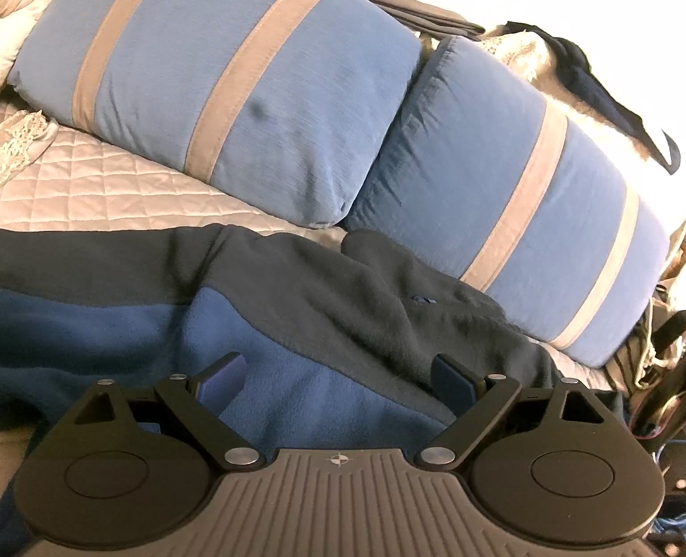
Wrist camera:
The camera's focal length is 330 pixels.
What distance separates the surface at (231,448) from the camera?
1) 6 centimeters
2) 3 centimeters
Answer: 1
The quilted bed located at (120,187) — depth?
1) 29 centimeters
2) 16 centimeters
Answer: 1
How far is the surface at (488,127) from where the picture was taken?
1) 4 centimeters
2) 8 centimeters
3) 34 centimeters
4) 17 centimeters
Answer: 3
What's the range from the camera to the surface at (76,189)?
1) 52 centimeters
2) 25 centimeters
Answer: 2
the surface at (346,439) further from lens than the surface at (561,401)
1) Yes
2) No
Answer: 1
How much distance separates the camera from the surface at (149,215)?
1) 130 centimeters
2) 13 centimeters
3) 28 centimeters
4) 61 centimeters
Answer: 3
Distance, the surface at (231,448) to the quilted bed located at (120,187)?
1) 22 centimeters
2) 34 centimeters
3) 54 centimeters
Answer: 2
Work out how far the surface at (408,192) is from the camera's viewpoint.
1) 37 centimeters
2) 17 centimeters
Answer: 1
